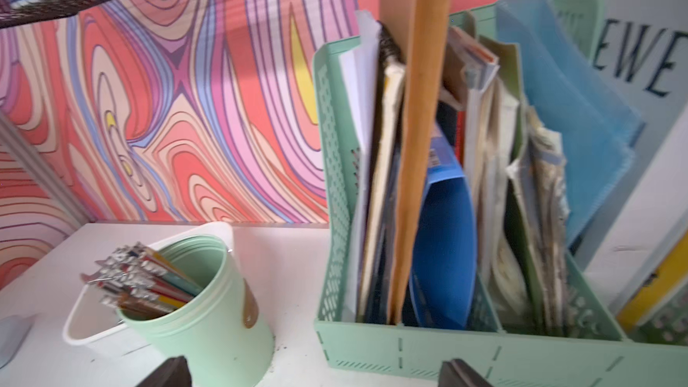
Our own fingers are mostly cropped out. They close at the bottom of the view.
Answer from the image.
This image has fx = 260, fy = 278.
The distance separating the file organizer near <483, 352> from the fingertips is 202 millimeters.
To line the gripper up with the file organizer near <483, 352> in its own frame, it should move 141 millimeters to the right and 107 millimeters down.
